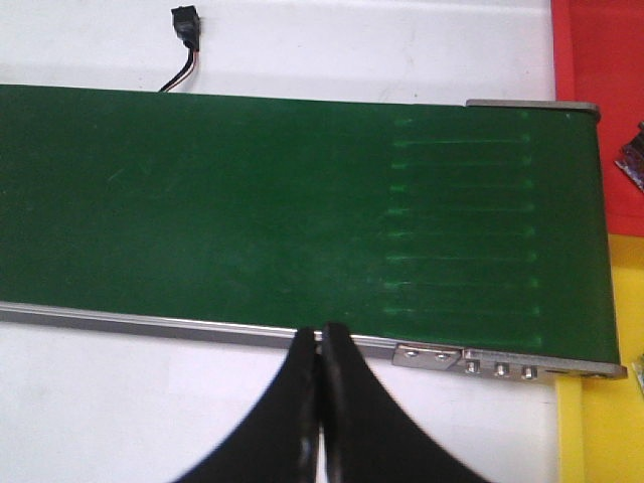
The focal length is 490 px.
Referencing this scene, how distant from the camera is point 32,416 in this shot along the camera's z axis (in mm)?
331

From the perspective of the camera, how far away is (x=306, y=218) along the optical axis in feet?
0.954

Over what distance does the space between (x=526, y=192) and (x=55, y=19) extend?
43.9 centimetres

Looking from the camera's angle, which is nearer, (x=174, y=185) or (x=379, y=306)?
(x=379, y=306)

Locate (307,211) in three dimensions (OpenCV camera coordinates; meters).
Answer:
(-0.007, -0.011, 0.292)

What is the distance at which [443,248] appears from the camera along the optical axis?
0.277m

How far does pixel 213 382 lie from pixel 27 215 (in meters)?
0.156

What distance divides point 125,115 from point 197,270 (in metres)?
0.122

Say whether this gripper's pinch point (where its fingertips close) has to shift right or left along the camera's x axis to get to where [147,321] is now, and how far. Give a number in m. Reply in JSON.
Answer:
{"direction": "left", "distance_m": 0.098}

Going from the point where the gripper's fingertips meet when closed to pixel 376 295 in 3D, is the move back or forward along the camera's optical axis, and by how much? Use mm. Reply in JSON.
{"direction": "forward", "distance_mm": 154}

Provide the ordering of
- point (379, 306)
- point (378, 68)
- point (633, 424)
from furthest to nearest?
point (378, 68) → point (633, 424) → point (379, 306)

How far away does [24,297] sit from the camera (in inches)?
11.24

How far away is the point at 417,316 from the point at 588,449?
5.46 inches

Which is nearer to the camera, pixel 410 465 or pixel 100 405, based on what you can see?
pixel 410 465

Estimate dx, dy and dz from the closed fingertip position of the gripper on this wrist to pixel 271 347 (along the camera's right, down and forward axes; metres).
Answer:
(-0.035, 0.048, 0.219)

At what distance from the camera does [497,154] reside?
0.970 feet

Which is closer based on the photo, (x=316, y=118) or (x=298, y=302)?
(x=298, y=302)

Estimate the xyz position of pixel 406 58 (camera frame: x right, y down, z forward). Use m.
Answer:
(0.072, -0.142, 0.413)

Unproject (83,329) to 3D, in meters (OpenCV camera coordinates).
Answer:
(-0.162, 0.068, 0.343)

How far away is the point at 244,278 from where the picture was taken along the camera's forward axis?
0.280 metres

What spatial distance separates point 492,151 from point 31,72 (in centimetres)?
39.5

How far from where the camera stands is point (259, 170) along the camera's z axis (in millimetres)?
305

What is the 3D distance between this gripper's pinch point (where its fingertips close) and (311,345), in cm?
1.7

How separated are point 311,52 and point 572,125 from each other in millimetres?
219

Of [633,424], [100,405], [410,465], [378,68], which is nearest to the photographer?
[410,465]

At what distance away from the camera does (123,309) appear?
0.279 m

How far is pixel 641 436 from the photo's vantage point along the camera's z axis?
0.295 meters
